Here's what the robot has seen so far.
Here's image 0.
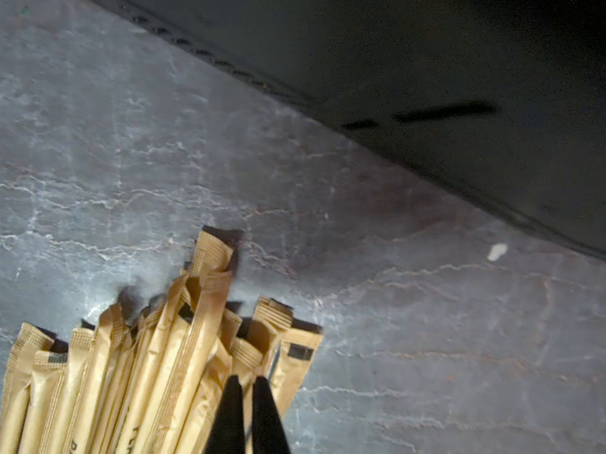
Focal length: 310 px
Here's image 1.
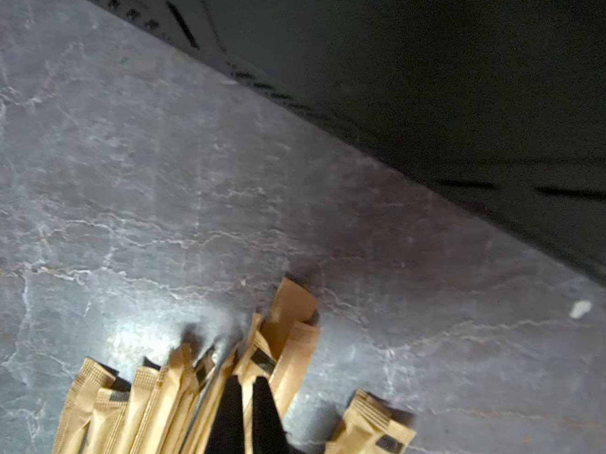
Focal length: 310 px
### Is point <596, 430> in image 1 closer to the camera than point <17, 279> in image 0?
no

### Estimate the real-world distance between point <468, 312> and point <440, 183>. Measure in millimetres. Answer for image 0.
roughly 52 mm

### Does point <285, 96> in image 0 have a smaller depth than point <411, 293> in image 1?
yes

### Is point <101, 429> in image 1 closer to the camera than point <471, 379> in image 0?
yes

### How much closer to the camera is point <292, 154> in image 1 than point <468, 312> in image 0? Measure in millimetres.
26 mm

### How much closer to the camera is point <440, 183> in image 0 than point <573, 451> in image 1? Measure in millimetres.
23 mm

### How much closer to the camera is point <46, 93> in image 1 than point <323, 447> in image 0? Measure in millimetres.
47 mm

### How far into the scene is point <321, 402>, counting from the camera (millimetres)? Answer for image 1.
roughly 129 mm

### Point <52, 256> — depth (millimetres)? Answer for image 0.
roughly 107 mm

